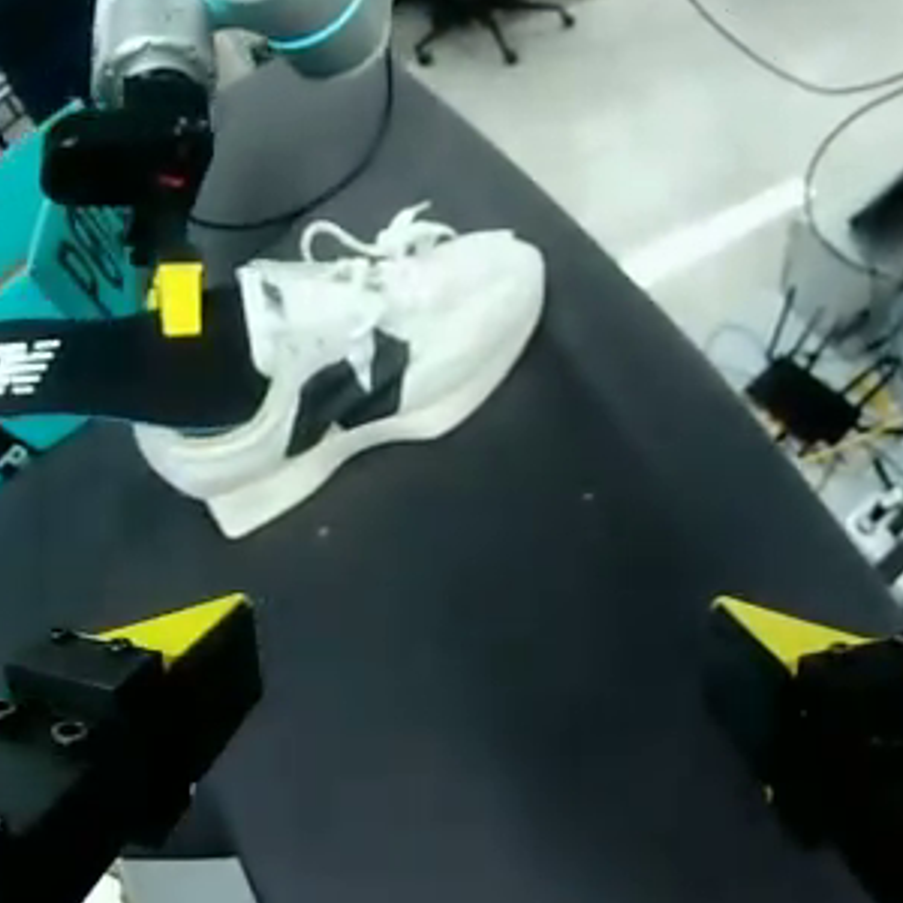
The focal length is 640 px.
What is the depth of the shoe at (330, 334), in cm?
40.8
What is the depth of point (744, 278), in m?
1.43
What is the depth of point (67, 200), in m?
0.33
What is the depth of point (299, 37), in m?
0.45
